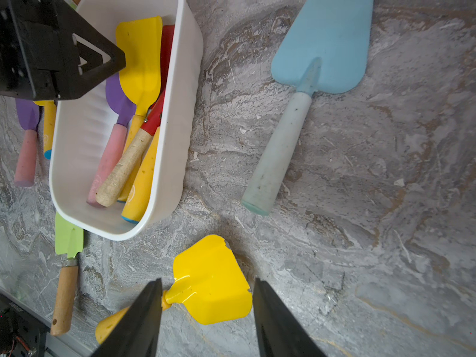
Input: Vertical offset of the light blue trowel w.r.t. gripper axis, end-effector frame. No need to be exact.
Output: 9 cm up
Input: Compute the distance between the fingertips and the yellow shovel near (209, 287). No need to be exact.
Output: 13 cm
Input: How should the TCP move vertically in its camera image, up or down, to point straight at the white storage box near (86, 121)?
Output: Up
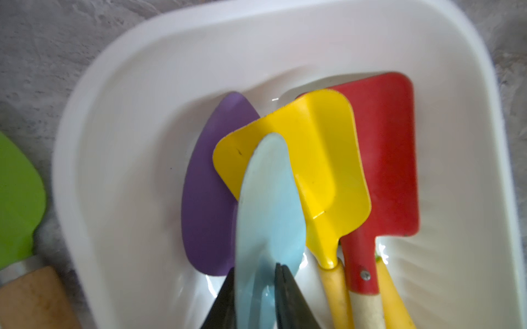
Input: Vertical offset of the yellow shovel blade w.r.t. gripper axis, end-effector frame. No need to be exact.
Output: 6 cm up
